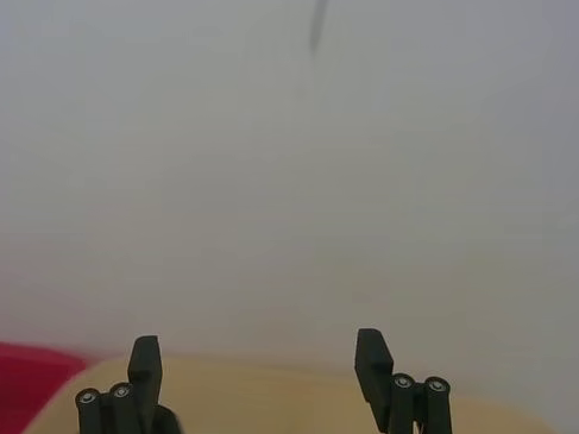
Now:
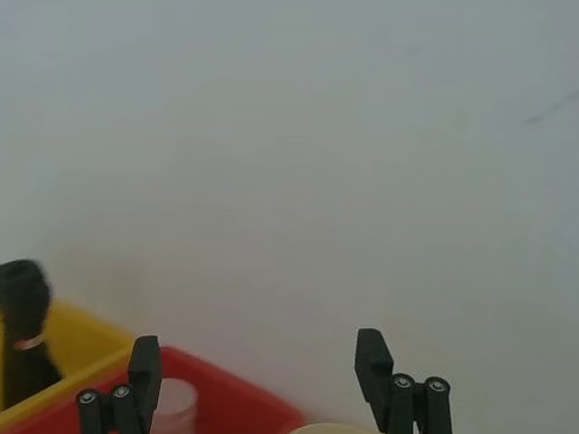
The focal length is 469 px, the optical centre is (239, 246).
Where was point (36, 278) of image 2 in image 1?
out of view
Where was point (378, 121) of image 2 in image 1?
[35, 13]
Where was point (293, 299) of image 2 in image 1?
[37, 243]
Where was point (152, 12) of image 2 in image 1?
out of view
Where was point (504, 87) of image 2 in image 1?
out of view
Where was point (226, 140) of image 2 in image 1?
out of view
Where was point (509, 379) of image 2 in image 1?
[256, 262]
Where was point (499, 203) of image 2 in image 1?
[186, 81]
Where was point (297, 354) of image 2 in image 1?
[66, 300]
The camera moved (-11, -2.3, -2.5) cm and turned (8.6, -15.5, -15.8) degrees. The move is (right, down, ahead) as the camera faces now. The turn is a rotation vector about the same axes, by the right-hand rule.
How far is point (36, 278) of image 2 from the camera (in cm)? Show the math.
In image 1: out of view, so can't triangulate
Depth ≈ 43.7 cm
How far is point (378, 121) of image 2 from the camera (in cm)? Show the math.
In image 1: (35, 13)
Lens distortion: small
Without the rotation = (35, 13) rotated by (-8.6, 15.5, 15.8) degrees = (232, 81)
Disparity in x = 232 − 378 = -146 px
Pixels from centre = 232 − 239 = -7 px
Depth = (focal length × move right − pixels from centre × move ahead) / disparity = (469 × (-11) − (-7) × (-2.5)) / (-146) = (-5159 − 17.5) / (-146) = -5176.5 / (-146) = 35.5 cm
